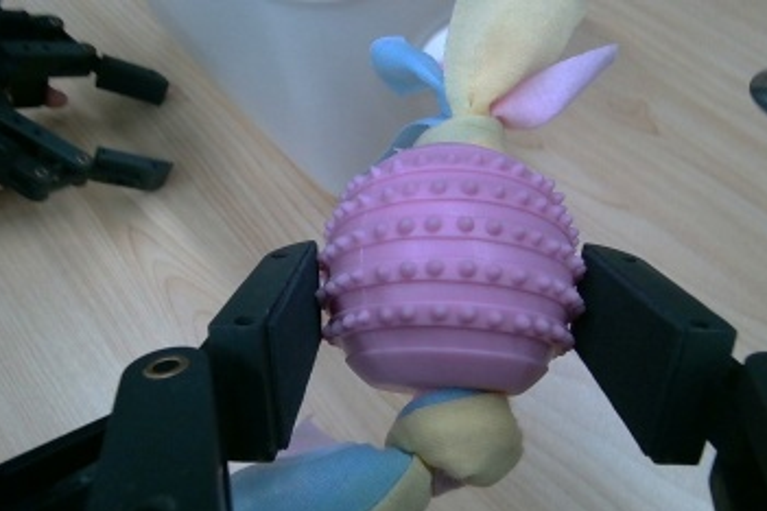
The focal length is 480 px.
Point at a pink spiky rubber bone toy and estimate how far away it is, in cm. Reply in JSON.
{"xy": [451, 260], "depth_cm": 7.3}
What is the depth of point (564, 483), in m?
0.226
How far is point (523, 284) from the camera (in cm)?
7.6
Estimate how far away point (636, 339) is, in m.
0.077
